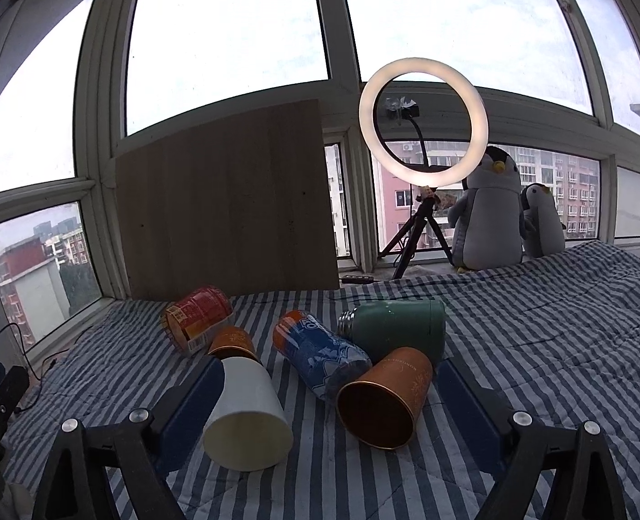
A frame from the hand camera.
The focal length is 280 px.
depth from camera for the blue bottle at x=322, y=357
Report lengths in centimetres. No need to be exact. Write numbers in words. twenty-five centimetres
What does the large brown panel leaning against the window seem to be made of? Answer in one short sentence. It seems to be made of wood.
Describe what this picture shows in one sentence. Several cups, a can and bottles lie on a striped cloth between two dark gripper arms, with a ring light, penguin plush toys and a brown board by the windows behind.
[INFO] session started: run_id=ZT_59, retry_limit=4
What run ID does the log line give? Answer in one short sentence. The run ID is ZT_59.
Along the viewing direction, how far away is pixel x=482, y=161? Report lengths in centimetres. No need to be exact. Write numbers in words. fifty-two centimetres
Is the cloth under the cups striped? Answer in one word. Yes
